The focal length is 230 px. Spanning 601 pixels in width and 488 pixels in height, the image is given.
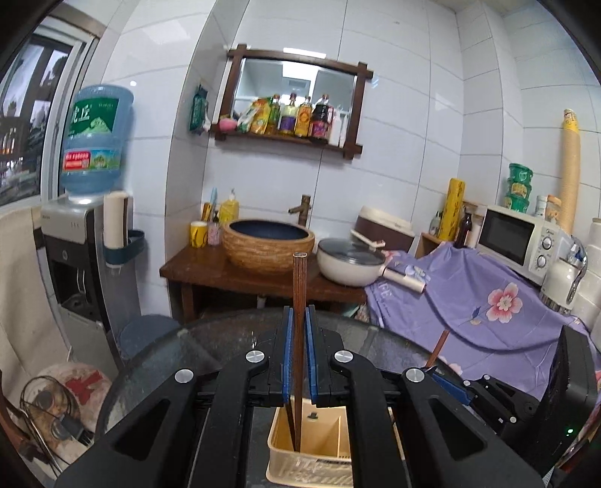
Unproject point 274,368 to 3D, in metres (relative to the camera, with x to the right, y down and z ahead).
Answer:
(-0.009, 0.041, 0.074)

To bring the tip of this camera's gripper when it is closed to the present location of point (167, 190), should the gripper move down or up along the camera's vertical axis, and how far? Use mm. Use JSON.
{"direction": "up", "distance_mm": 265}

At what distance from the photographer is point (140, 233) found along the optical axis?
71.4cm

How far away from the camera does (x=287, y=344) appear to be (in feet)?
0.284

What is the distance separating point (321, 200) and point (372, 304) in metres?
0.602

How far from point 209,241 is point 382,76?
1.303 meters

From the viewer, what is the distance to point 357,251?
2.963 ft

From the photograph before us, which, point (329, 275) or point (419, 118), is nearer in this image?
point (329, 275)

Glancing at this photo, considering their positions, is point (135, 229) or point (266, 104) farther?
point (266, 104)

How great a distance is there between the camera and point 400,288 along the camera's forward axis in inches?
32.28

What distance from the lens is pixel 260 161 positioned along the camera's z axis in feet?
3.557

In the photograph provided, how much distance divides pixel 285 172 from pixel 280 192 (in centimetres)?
10.9

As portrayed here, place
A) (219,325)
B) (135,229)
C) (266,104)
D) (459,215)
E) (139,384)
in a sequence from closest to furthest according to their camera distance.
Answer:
(139,384)
(219,325)
(135,229)
(266,104)
(459,215)

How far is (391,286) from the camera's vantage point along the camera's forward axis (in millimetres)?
838

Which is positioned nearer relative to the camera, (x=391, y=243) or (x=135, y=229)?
(x=135, y=229)

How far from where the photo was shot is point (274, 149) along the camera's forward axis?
107.2cm

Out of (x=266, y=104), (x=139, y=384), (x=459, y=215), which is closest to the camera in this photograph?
(x=139, y=384)

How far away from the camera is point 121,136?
54.5 cm

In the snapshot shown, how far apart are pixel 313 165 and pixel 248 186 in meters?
0.346

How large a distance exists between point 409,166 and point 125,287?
4.976ft

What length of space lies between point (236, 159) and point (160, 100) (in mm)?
522

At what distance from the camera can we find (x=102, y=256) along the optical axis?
55.0 cm

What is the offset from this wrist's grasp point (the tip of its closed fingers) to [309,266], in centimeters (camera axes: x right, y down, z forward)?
(4.1, 2.7, 87.0)

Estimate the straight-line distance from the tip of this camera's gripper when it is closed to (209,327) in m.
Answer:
0.471

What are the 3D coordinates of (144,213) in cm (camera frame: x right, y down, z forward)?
(-60.2, -15.2, 73.1)

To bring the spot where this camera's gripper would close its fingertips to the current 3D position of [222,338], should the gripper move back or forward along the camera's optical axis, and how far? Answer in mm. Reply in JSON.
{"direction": "forward", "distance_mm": 363}

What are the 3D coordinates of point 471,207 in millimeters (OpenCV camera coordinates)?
(914, -243, 962)
